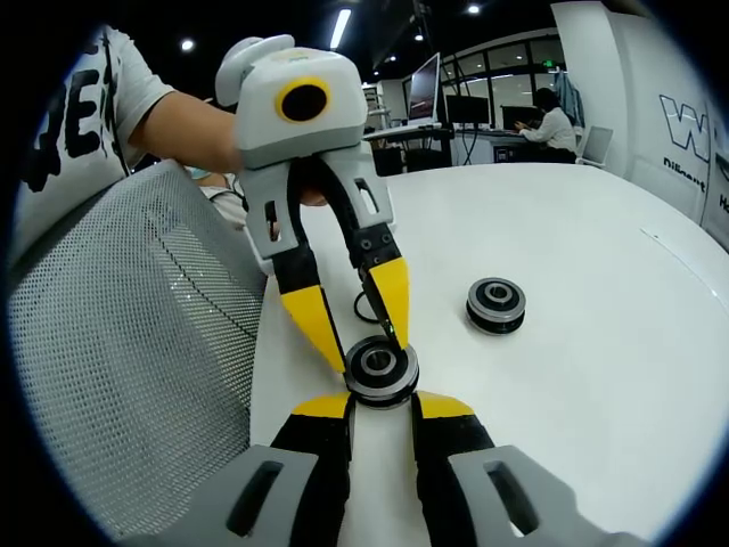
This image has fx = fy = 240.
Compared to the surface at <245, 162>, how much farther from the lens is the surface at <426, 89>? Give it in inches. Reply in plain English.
Depth-wise, the surface at <426, 89> exceeds the surface at <245, 162> by 19.0 inches.
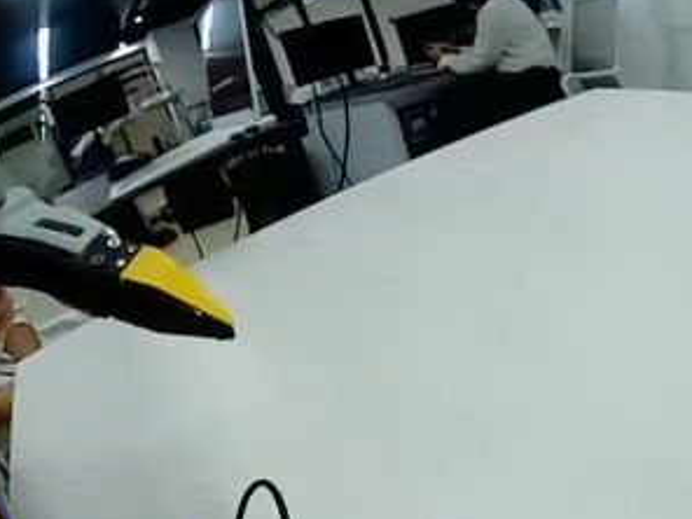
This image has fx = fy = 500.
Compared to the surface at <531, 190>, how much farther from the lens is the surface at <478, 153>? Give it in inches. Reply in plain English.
Depth-wise, the surface at <478, 153> exceeds the surface at <531, 190> by 7.2 inches.
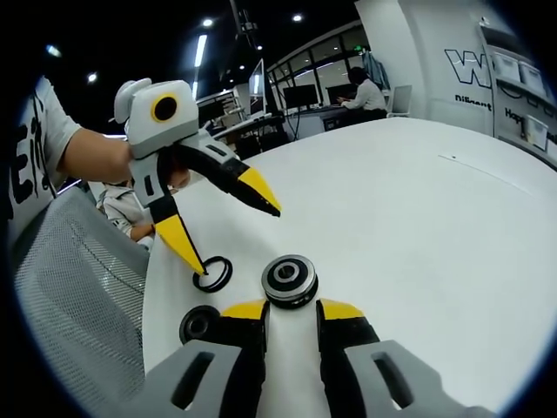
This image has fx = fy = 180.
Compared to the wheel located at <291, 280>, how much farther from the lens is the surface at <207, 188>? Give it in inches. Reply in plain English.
Depth-wise, the surface at <207, 188> exceeds the wheel located at <291, 280> by 11.8 inches.
